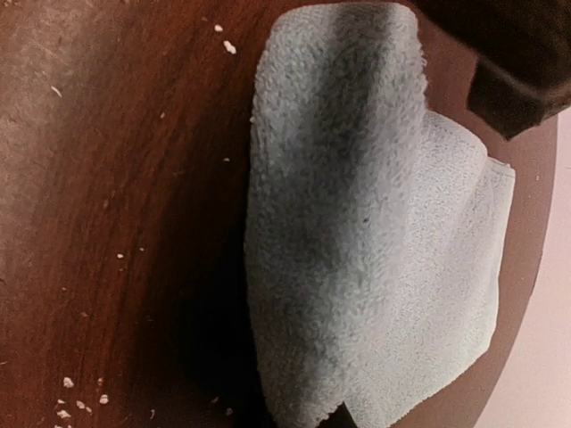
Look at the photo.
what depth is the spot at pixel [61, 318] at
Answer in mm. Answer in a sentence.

Looking through the camera, the spot at pixel [61, 318] is about 65 millimeters away.

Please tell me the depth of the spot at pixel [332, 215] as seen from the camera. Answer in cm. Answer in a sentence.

The estimated depth of the spot at pixel [332, 215] from the camera is 7.1 centimeters.

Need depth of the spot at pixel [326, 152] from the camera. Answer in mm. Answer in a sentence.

From where the picture was taken, the spot at pixel [326, 152] is about 71 millimeters away.

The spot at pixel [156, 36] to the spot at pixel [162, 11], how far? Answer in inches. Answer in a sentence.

Going straight from the spot at pixel [156, 36] to the spot at pixel [162, 11] covers 0.3 inches.

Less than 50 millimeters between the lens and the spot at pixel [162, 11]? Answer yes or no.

no

